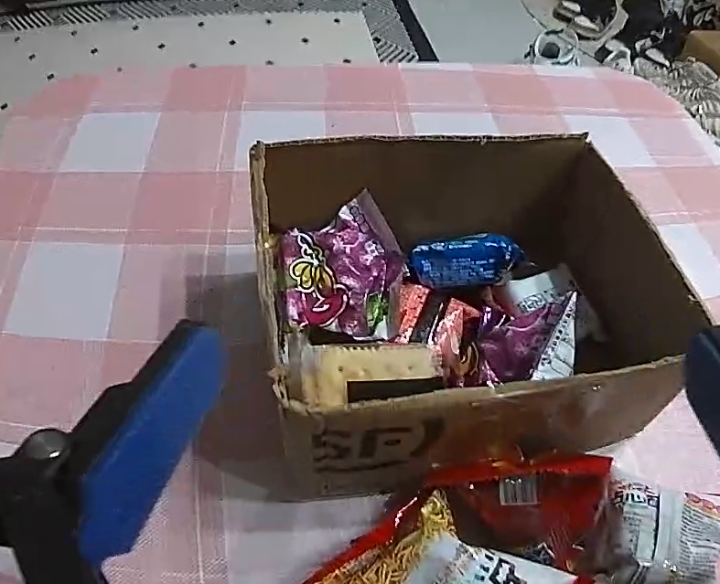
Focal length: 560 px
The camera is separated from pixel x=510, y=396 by 0.217 meters.
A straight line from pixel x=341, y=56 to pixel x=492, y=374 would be 1.334 meters long.
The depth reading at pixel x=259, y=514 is 0.288 meters.
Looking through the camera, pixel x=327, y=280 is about 0.322 meters away.
